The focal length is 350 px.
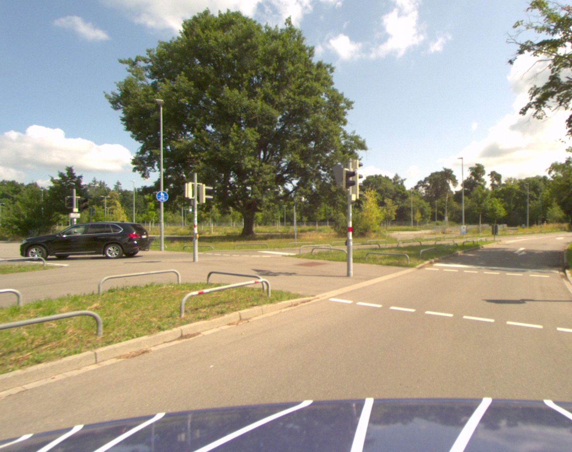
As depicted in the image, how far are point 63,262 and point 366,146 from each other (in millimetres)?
23812

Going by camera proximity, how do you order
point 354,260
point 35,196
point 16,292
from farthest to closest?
point 35,196 > point 354,260 > point 16,292

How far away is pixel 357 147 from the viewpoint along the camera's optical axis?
108 ft

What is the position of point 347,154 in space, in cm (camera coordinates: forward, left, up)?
(2966, -556, 613)

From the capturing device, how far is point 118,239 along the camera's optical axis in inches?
716

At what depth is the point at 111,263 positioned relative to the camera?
683 inches

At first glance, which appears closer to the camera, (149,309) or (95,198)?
(149,309)

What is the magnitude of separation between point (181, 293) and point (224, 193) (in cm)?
2593

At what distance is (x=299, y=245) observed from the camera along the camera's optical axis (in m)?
24.0

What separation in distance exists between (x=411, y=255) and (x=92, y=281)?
11584 millimetres

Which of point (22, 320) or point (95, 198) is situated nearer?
point (22, 320)

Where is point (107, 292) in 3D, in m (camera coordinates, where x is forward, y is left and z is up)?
(9.78, 4.09, -1.60)

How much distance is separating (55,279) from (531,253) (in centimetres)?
2099

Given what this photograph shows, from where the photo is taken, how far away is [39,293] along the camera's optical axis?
10.1m

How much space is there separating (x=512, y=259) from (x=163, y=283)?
1425 cm

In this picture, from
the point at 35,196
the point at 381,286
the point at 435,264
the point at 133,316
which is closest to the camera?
the point at 133,316

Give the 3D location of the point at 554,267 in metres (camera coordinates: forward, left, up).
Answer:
(11.83, -10.74, -1.68)

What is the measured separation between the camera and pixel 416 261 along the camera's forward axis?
13.6 metres

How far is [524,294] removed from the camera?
750 cm

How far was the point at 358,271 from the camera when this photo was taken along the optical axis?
11.9 metres

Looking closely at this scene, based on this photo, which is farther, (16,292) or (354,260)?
(354,260)

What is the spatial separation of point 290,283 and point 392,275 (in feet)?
12.0

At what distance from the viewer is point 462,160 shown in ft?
112
